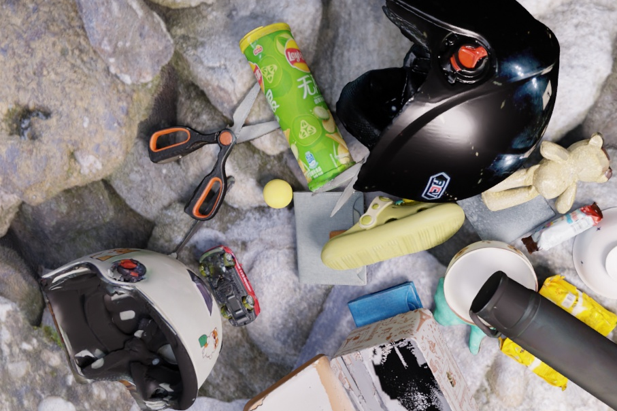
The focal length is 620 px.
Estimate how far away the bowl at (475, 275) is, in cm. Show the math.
Edges: (445, 300), (527, 257)
Physical span across the view ≈ 11.5 cm
Span in pixels = √((527 − 445)² + (300 − 257)²) = 93 px
Distance from the camera = focal length × physical span / span in pixels = 620 × 11.5 / 93 = 76.7 cm
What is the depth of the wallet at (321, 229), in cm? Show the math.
Edges: (329, 191), (329, 284)
Physical span across the view ≈ 12.8 cm
Span in pixels = 284 − 191 = 93 px
Distance from the camera = focal length × physical span / span in pixels = 620 × 12.8 / 93 = 85.3 cm
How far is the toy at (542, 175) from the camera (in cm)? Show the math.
Edges: (496, 211), (598, 133)
Physical span across the view ≈ 15.4 cm
Span in pixels = √((598 − 496)² + (211 − 133)²) = 128 px
Distance from the camera = focal length × physical span / span in pixels = 620 × 15.4 / 128 = 74.6 cm
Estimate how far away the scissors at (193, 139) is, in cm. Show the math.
Edges: (148, 147), (260, 90)
Physical span across the view ≈ 17.7 cm
Span in pixels = √((260 − 148)² + (147 − 90)²) = 126 px
Distance from the camera = focal length × physical span / span in pixels = 620 × 17.7 / 126 = 87.1 cm
